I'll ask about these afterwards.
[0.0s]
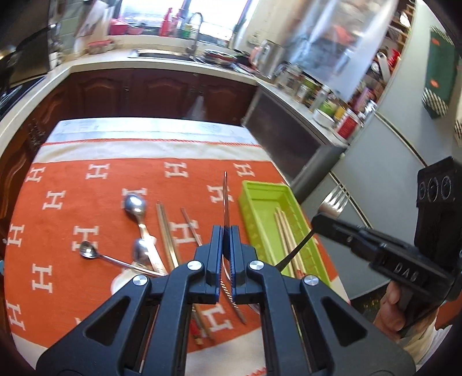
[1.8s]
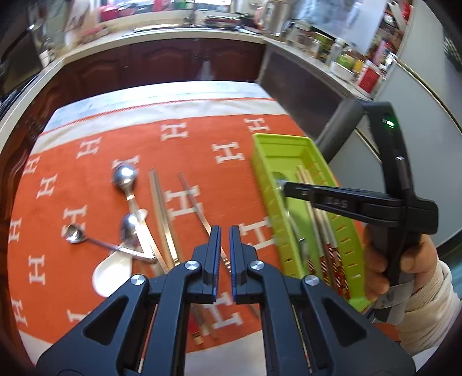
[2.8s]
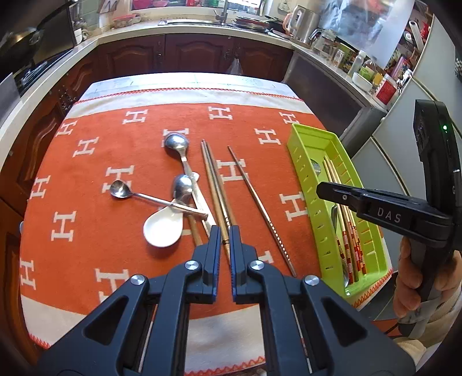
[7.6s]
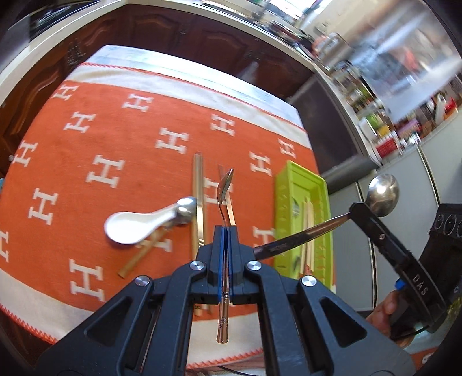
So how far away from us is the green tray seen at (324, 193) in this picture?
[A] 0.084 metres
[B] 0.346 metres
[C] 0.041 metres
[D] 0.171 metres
[B] 0.346 metres

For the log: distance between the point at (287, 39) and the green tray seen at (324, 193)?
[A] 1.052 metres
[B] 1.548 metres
[A] 1.052 metres

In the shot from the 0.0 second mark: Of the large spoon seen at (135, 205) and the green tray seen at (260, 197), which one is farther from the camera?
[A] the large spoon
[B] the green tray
[B] the green tray

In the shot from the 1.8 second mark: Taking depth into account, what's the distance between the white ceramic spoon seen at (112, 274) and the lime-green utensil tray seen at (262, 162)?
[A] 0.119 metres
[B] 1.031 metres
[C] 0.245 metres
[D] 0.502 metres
[C] 0.245 metres

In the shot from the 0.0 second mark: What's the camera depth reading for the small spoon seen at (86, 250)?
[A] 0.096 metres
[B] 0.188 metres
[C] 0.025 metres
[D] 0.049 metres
[B] 0.188 metres

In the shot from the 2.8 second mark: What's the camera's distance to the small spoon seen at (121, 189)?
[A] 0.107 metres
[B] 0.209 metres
[B] 0.209 metres

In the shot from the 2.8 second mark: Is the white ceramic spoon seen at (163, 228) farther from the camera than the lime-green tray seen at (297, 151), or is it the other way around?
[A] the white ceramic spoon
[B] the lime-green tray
[B] the lime-green tray

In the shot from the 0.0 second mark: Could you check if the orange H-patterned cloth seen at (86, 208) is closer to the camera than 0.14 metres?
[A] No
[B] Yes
[A] No

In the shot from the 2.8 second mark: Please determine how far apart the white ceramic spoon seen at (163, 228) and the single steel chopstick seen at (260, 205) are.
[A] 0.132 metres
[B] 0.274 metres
[A] 0.132 metres

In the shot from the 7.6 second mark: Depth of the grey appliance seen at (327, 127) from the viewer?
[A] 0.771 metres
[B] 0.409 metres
[A] 0.771 metres

